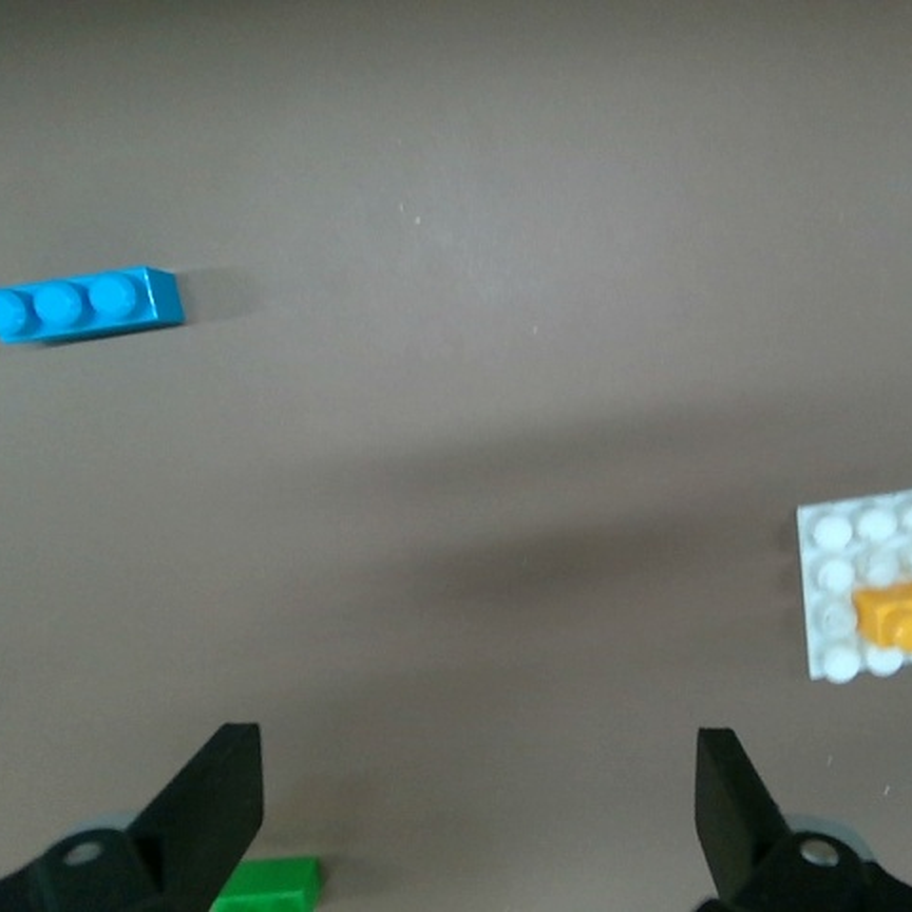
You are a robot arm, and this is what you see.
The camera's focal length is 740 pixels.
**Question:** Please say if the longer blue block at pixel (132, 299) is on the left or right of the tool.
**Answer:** Left, that's it.

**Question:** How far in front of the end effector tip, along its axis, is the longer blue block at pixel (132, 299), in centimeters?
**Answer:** About 27.0 cm, forward only.

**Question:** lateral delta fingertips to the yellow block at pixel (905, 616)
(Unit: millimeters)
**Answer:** I'd say 256 mm right.

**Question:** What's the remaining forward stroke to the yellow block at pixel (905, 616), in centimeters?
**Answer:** That'd be 31.0 cm.

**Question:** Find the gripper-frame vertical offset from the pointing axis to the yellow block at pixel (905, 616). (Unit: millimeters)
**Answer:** Shift 65 mm down.

